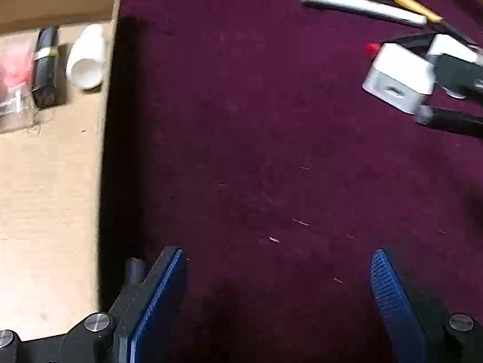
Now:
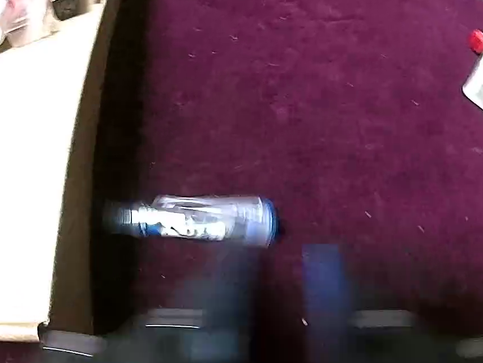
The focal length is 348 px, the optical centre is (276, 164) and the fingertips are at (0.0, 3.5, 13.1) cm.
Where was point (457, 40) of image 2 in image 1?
[358, 52]
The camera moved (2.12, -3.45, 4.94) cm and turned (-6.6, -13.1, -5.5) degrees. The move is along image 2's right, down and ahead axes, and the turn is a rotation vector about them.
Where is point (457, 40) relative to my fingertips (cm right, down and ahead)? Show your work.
Match in image 1: (358, 52)
Lens distortion: too large to triangulate
Depth ≈ 19.5 cm
Right of the camera ≈ 11.8 cm
Down from the camera ≈ -8.1 cm
From the fingertips = (right, down, depth) - fingertips = (11.8, -8.1, 19.5) - (0.0, 3.5, 13.1) = (11.8, -11.6, 6.4) cm
Between the fingers? no
